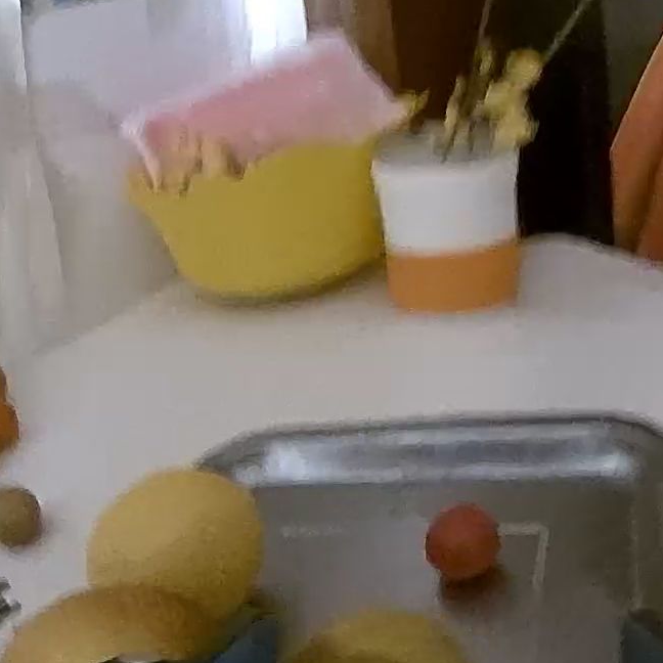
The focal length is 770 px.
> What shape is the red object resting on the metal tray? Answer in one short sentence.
It is round, like a ball.
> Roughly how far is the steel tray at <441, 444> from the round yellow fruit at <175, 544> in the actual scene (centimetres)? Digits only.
12.3
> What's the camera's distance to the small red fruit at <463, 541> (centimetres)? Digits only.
24.6
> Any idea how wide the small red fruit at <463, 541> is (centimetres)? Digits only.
2.5
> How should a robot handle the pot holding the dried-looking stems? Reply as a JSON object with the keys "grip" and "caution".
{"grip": "hold the pot around its sides", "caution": "keep it upright and avoid knocking the stems"}
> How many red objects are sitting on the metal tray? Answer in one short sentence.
There is one red object on the metal tray.
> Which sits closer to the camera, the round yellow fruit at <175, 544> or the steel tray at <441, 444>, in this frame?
round yellow fruit
